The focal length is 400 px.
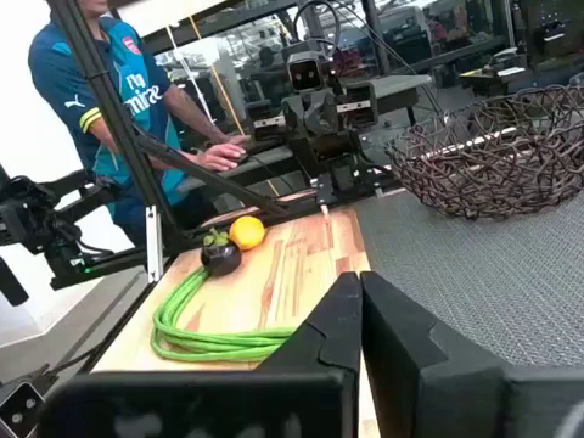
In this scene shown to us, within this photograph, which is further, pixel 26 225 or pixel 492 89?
pixel 492 89

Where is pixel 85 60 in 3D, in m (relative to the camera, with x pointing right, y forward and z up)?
(-0.351, 0.702, 0.272)

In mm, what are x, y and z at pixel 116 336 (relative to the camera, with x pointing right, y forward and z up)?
(-242, 568, -163)

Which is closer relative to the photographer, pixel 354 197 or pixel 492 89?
pixel 354 197

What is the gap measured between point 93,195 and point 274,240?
39.7cm

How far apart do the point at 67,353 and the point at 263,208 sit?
2400 mm

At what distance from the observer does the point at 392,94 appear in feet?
3.488

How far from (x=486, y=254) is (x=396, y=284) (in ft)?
0.356

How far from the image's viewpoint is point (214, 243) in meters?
0.631

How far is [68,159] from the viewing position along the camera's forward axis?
9.918 feet

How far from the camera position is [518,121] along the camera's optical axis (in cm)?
64.4

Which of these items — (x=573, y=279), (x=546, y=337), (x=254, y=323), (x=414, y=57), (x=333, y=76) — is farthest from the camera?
(x=414, y=57)

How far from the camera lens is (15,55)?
109.21 inches

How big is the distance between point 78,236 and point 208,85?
123.62 inches

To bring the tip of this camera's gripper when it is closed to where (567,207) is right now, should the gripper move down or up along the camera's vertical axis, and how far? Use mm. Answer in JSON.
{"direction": "up", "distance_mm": 33}

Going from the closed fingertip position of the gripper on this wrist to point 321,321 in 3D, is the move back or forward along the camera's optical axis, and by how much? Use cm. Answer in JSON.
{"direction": "back", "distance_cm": 3.4}

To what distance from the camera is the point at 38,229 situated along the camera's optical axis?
31.45 inches

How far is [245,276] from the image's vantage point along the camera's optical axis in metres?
0.605

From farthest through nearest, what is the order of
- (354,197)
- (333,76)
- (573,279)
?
1. (354,197)
2. (333,76)
3. (573,279)

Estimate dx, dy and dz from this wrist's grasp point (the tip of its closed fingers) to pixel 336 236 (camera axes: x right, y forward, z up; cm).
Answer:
(5.2, 52.2, -1.0)

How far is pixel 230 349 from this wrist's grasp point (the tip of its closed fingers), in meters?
0.347

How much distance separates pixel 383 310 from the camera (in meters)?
0.078

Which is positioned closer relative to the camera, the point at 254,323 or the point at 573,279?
the point at 573,279

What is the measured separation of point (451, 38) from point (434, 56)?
212 millimetres

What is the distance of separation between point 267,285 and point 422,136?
1.154 feet

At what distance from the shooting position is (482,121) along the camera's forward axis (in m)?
0.666

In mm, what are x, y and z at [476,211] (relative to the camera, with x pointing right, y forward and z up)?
(242, 496, 10)
